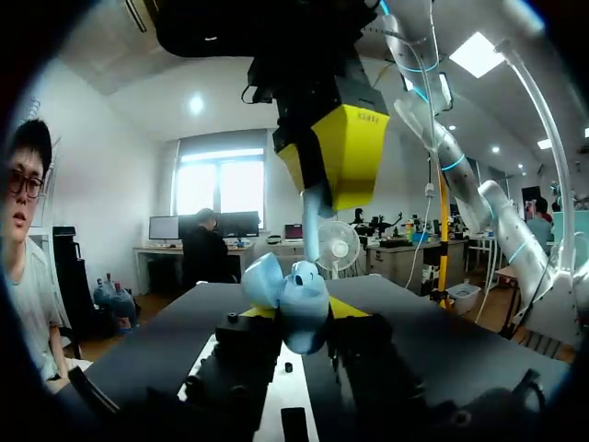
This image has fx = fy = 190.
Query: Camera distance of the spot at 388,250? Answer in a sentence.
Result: It's about 1.40m away.
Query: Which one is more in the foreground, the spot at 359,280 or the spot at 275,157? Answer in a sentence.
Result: The spot at 359,280 is nearer the lens.
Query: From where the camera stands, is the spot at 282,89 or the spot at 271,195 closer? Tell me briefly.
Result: The spot at 282,89.
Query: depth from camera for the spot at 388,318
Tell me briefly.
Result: 0.35m or so.
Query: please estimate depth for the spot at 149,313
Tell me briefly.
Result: Estimated at 1.49m.
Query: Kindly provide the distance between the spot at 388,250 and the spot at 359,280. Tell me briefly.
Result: 0.88m
